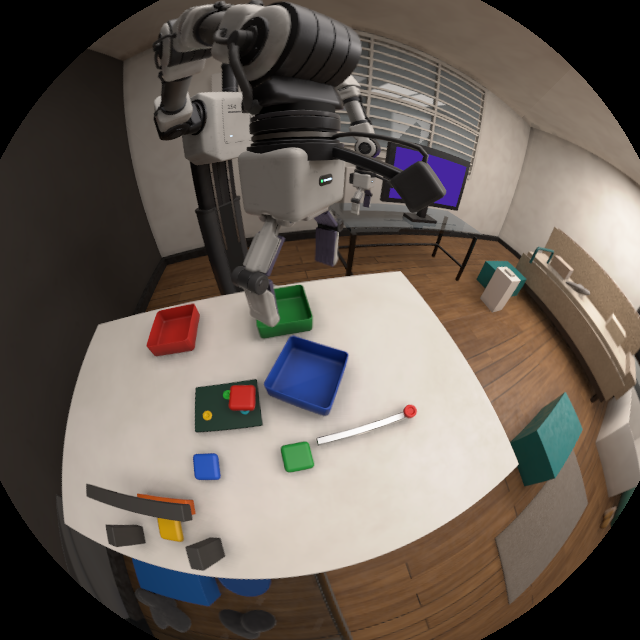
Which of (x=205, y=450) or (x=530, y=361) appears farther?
(x=530, y=361)

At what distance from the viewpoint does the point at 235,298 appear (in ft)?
1.948

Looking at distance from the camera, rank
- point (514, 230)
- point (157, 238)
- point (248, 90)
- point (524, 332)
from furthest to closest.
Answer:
point (514, 230), point (157, 238), point (524, 332), point (248, 90)

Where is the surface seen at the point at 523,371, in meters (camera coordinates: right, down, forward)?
(1.784, 0.452, 1.253)

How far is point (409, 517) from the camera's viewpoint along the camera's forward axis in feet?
0.785

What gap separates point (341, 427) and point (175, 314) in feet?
1.712

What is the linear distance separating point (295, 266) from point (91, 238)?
1901 mm

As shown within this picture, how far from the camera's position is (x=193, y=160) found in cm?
52.7

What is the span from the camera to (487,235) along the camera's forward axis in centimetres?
309.5

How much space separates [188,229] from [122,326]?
203.5 centimetres

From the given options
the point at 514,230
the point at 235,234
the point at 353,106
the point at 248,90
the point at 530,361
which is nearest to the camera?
the point at 248,90

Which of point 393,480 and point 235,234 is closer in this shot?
point 393,480

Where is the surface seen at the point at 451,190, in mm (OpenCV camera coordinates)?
(1116, -1099, 1361)

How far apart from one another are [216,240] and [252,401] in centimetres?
80.5

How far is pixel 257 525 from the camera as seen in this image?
0.231m

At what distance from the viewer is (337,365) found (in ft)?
1.490

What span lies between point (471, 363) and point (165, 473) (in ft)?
5.930

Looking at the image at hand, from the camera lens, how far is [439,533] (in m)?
0.601

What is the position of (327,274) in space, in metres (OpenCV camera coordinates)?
(0.070, -0.426, 1.990)

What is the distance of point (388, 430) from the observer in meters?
0.359

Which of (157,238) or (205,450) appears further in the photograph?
(157,238)

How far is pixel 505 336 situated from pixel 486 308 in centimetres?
37.5

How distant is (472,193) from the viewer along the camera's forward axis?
2.423 m
